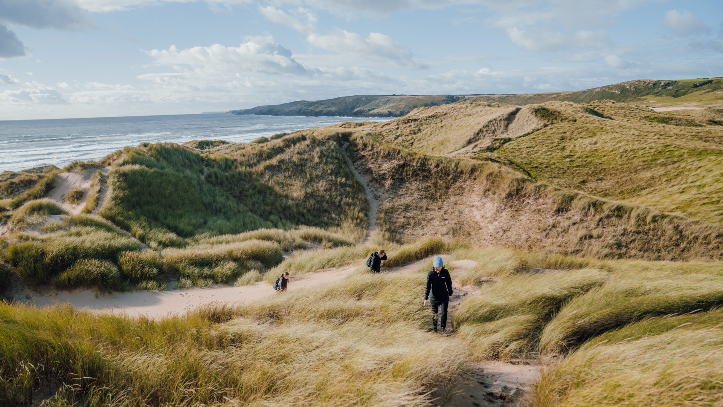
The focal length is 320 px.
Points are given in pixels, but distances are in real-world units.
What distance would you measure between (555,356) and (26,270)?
1181cm

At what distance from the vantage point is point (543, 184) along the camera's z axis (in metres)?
17.7

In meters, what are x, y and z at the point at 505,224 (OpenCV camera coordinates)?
(7.74, 1.11, 17.16)

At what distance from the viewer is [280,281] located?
837cm

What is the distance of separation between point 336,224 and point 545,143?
18.6 meters

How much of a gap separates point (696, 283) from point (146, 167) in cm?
2099

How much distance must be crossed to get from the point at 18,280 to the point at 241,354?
832 centimetres

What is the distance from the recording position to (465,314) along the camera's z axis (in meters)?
5.91

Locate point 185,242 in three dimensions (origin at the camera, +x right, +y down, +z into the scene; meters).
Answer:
(-7.09, 1.56, 12.86)

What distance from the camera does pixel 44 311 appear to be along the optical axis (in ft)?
16.5

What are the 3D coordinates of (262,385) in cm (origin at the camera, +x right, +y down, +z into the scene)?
(-104, 191, 335)

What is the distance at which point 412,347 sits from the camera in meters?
4.13

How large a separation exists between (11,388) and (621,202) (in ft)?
64.7

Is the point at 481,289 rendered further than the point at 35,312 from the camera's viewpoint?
Yes

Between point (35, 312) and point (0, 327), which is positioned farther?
point (35, 312)

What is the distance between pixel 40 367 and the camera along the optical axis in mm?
3344

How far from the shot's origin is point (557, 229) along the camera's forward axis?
1523 cm

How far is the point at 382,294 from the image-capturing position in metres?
6.66

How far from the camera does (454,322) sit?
19.3ft

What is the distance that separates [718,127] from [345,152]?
3368 cm

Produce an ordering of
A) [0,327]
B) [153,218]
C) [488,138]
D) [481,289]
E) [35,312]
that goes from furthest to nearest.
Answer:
[488,138]
[153,218]
[481,289]
[35,312]
[0,327]

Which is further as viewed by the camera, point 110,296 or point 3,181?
point 3,181

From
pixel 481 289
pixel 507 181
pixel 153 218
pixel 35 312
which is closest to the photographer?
pixel 35 312
